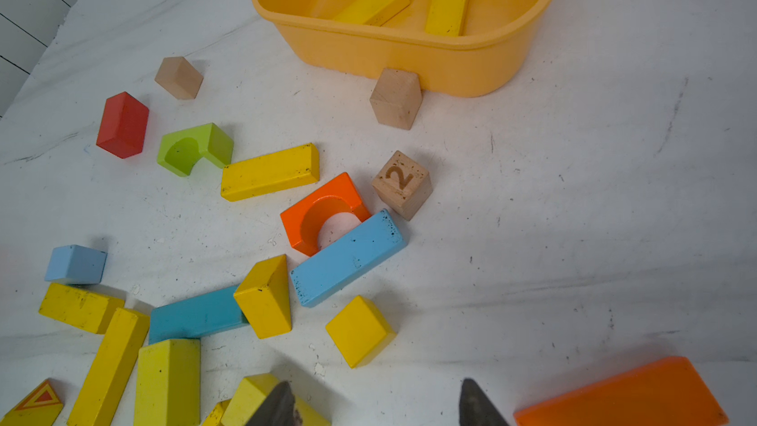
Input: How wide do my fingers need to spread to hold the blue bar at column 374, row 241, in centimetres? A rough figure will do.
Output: around 3cm
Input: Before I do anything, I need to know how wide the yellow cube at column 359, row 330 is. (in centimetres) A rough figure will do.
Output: around 3cm
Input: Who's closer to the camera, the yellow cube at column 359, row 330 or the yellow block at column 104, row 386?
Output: the yellow cube
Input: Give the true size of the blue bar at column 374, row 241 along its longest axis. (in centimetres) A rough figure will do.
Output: around 9cm
